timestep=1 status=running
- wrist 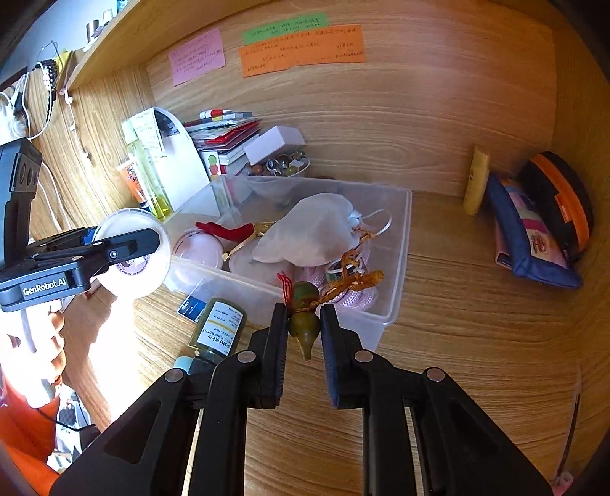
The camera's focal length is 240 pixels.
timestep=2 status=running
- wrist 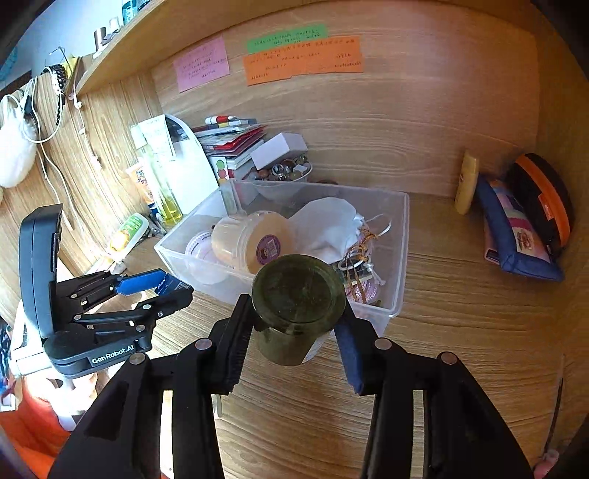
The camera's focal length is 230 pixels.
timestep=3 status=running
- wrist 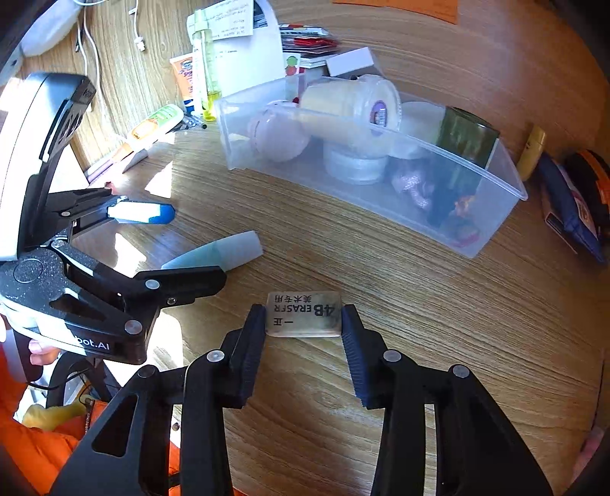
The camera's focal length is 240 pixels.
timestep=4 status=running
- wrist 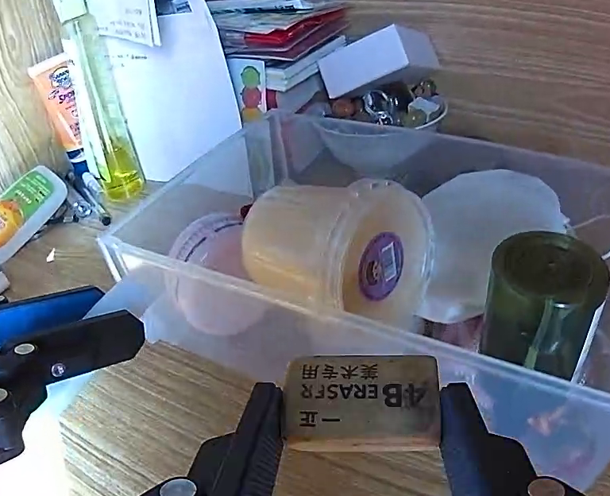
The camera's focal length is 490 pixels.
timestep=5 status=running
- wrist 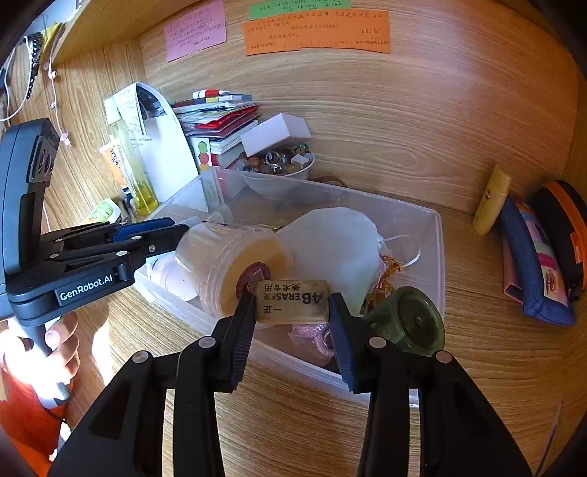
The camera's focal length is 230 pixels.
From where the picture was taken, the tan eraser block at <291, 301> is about 11.8 cm away.
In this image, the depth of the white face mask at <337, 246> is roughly 14.5 cm.
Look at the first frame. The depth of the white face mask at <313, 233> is 18.5 cm.
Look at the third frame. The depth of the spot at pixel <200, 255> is 14.0 cm.
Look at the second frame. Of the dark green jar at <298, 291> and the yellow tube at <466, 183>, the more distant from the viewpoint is the yellow tube.
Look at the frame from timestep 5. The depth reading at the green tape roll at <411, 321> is 8.8 cm.
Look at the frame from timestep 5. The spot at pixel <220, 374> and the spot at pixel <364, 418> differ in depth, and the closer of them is the spot at pixel <220, 374>.
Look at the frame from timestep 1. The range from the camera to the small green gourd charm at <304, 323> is 10.7 cm.
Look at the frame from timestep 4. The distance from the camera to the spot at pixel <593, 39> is 30.5 cm.
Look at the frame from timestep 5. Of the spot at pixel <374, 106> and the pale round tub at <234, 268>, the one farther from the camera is the spot at pixel <374, 106>.
